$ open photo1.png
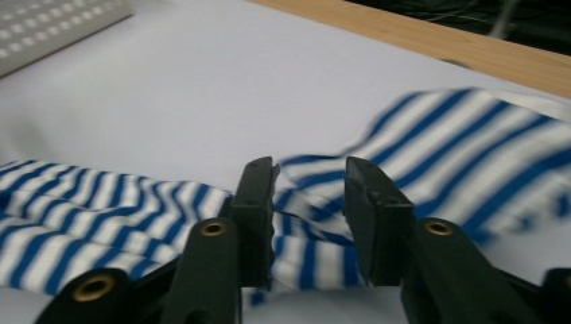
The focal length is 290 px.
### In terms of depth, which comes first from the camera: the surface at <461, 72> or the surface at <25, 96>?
the surface at <461, 72>

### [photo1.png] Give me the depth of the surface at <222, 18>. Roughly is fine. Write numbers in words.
thirty-eight centimetres

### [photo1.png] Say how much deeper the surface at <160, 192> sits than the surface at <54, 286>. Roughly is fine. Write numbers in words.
five centimetres

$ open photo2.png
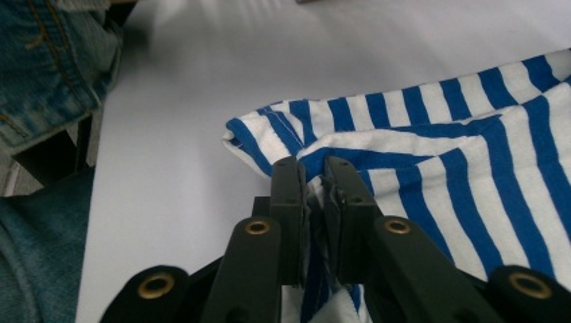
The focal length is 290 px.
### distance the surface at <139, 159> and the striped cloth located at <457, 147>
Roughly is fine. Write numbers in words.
seventeen centimetres

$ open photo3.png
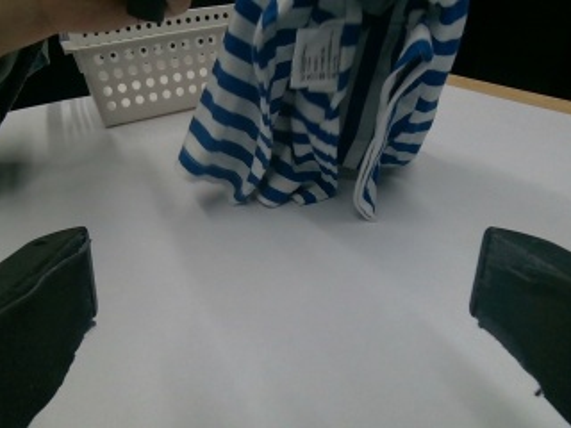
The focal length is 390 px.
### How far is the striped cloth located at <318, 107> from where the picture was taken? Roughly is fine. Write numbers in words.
twenty-one centimetres

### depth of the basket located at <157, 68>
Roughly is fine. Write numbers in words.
thirty-nine centimetres

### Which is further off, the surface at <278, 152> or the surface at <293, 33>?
the surface at <278, 152>

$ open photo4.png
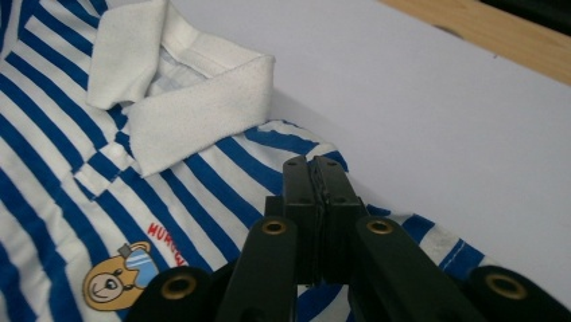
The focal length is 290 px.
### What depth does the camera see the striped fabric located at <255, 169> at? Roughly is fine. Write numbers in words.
fourteen centimetres

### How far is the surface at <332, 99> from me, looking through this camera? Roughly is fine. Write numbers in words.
twenty-one centimetres

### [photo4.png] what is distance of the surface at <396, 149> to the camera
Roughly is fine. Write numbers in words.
nineteen centimetres

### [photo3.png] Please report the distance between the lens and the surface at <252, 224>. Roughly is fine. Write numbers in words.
twenty-four centimetres

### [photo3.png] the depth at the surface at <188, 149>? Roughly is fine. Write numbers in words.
twenty-four centimetres

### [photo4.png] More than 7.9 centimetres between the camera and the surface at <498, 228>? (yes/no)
yes

